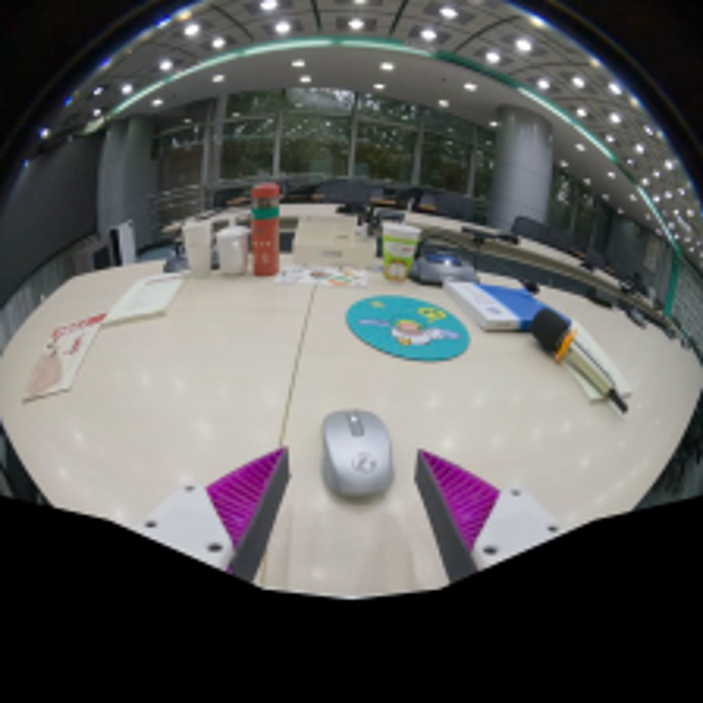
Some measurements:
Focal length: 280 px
Going from the small grey mouse at <356, 444> to the red bottle at <268, 196> in camera left/right, up/down and forward/back terms: 189 mm left, 422 mm up and 297 mm forward.
The side of the image the small grey mouse must move toward to reach the white cup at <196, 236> is the left.
Looking at the image, the small grey mouse is positioned relative to the white cup in this vertical direction: down.
Pushing the white cup to the small grey mouse moves it, in depth from the camera, closer
